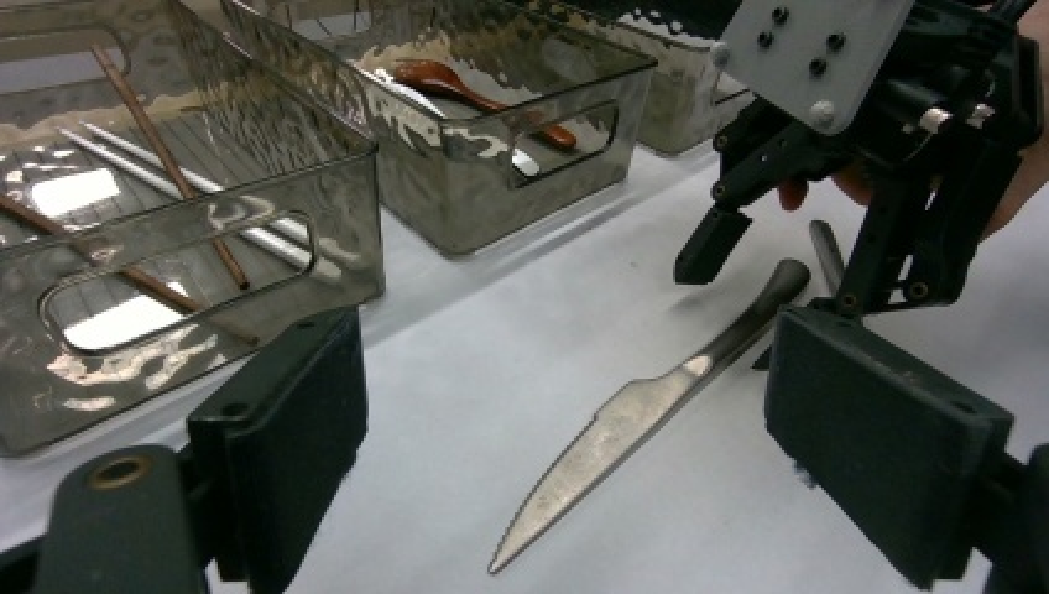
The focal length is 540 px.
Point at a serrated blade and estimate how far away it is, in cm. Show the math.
Location: (646, 402)
Edge pixels: (620, 389), (657, 429)
Size in the image = sqrt((657 - 620)^2 + (429 - 389)^2) = 54 px
Real size: about 2.2 cm
Distance from the camera = focal length * real size / size in the image = 540 * 2.2 / 54 = 22.0 cm
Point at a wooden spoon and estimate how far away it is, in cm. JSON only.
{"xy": [424, 75], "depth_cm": 42.5}
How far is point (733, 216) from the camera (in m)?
0.24
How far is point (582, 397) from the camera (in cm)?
22.4
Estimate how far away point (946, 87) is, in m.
0.16
